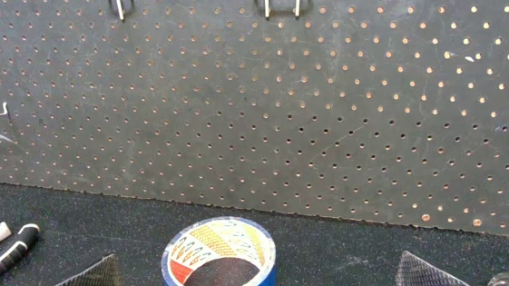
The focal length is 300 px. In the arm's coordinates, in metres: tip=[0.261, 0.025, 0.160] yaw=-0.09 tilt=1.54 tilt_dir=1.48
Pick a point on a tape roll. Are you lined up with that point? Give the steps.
Tape roll: pixel (219, 271)
Spot straight below the gripper: below the picture
Offset right in the picture: about -0.041 m
Offset up in the picture: about 0.126 m
Picture right, in the arm's axes = (cos(yaw), sin(yaw)) = (cos(-0.09), sin(-0.09)) = (0.996, -0.090)
Picture up, in the arm's axes = (-sin(yaw), cos(yaw)) = (0.090, 0.996)
Move = offset right * picture right + offset up * picture up = -0.041 * (0.996, -0.090) + 0.126 * (0.090, 0.996) = (-0.029, 0.129) m
New position = tip + move = (0.261, 0.025) + (-0.029, 0.129) = (0.232, 0.154) m
Distance to move = sqrt((-0.029)^2 + 0.129^2) = 0.132 m
Lined up (within 0.02 m)? 0.132 >= 0.02, so no
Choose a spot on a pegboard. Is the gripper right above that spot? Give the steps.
Pegboard: pixel (357, 112)
Spot straight below the gripper: below the picture
Offset right in the picture: about 0.095 m
Offset up in the picture: about 0.214 m
Picture right, in the arm's axes = (cos(yaw), sin(yaw)) = (cos(-0.09), sin(-0.09)) = (0.996, -0.090)
Picture up, in the arm's axes = (-sin(yaw), cos(yaw)) = (0.090, 0.996)
Move = offset right * picture right + offset up * picture up = 0.095 * (0.996, -0.090) + 0.214 * (0.090, 0.996) = (0.114, 0.205) m
New position = tip + move = (0.261, 0.025) + (0.114, 0.205) = (0.375, 0.230) m
Distance to move = sqrt(0.114^2 + 0.205^2) = 0.235 m
Lined up (within 0.02 m)? 0.235 >= 0.02, so no
